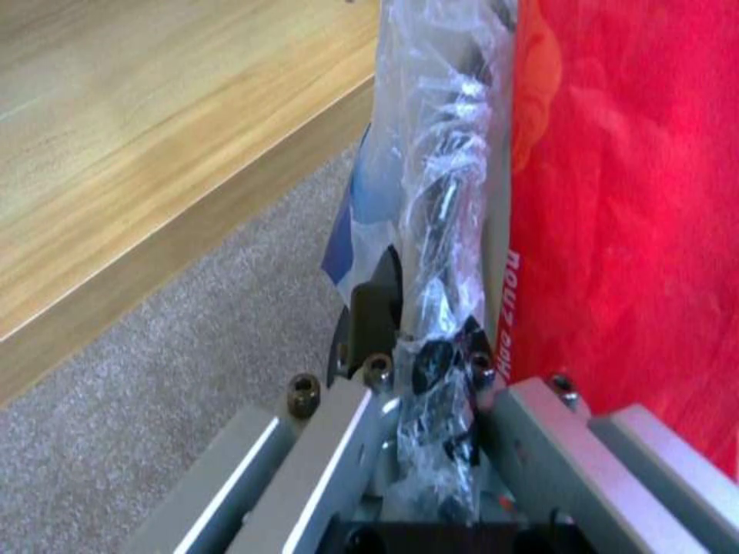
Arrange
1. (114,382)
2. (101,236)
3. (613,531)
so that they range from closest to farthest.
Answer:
(613,531), (101,236), (114,382)

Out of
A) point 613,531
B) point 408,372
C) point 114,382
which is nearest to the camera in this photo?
point 613,531

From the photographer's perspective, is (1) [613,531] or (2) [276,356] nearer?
(1) [613,531]

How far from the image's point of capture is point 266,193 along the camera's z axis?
38.4cm

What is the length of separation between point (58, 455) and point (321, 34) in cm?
37.6

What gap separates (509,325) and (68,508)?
389 millimetres

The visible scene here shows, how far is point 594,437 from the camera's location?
7.6cm

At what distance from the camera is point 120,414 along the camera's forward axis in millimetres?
346

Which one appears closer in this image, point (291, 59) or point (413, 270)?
point (413, 270)

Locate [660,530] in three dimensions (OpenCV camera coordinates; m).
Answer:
(0.047, 0.031, 0.060)

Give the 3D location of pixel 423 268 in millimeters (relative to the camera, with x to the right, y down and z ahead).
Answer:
(16, -2, 110)

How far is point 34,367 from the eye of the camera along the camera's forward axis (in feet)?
1.04

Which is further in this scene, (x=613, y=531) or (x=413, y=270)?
(x=413, y=270)

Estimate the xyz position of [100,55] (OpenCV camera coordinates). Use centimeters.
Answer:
(-22.4, -14.0, 31.3)

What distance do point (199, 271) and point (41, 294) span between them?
0.433ft

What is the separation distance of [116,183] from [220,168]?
0.08m

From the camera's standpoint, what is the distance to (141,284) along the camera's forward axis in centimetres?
34.1

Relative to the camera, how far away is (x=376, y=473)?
0.327 feet

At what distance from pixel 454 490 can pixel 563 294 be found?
0.200 ft

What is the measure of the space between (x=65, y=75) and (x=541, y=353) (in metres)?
0.38

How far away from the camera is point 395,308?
0.12 metres

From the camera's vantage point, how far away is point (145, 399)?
0.35 meters

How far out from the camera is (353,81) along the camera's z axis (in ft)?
1.18
